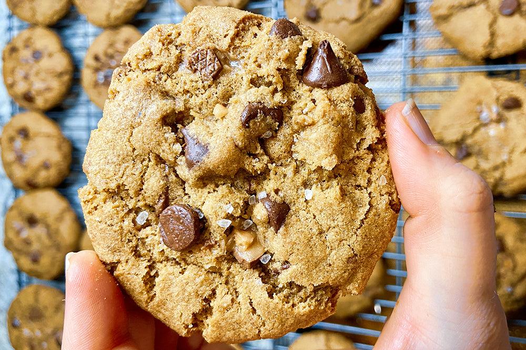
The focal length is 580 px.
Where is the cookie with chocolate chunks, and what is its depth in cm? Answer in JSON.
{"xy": [240, 175], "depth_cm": 17.9}
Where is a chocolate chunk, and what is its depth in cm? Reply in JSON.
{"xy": [324, 69], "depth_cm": 17.4}
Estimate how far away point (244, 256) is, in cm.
17.9
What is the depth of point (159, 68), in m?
0.179
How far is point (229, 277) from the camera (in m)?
0.182
